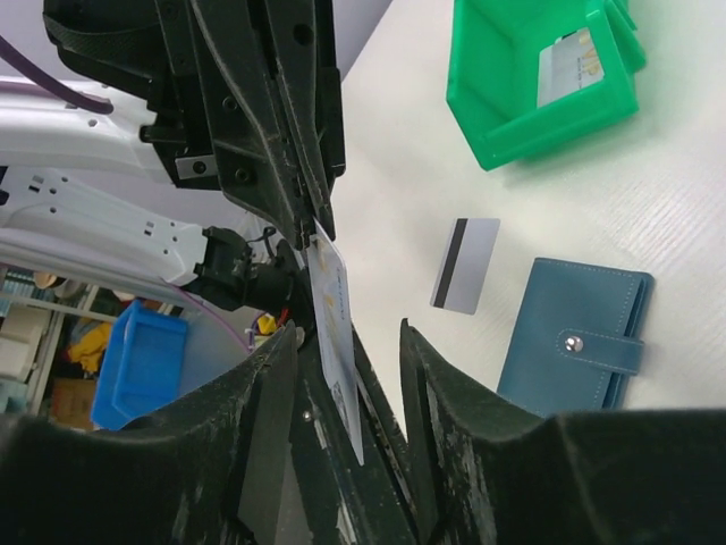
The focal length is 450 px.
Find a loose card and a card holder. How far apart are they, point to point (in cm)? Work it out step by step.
Loose card: pixel (465, 265), depth ≈ 39.3 cm
Card holder: pixel (556, 330), depth ≈ 29.3 cm
Offset across the image ≈ 5.9 cm
Depth offset = 39.3 − 29.3 = 10.0 cm
Straight-line distance = √(offset across the image² + depth offset²) = √(5.9² + 10.0²) = 11.6 cm
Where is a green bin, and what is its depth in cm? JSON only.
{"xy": [512, 126], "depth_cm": 33.4}
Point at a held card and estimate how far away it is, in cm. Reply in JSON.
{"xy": [337, 330], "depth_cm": 15.3}
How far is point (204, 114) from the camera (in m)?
0.204
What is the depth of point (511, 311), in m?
0.344
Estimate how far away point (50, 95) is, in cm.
30.7
